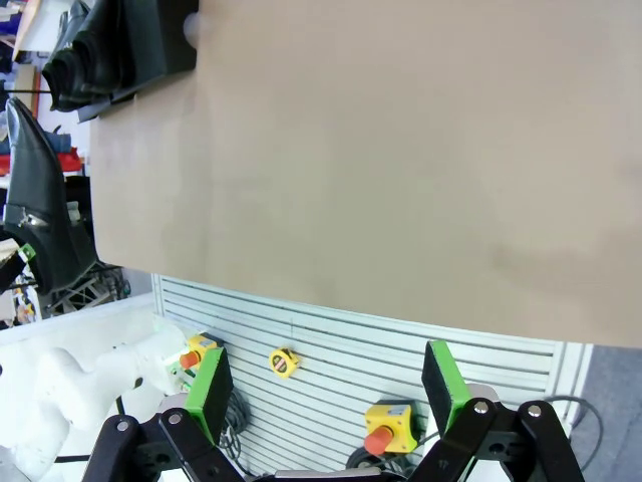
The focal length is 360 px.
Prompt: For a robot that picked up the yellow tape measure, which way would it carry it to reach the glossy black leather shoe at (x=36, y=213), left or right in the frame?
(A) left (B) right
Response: A

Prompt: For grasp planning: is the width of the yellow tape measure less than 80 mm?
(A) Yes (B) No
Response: A

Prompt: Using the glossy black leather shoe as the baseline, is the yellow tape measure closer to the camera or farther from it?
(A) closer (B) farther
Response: B

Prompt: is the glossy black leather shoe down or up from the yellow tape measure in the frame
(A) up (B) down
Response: A

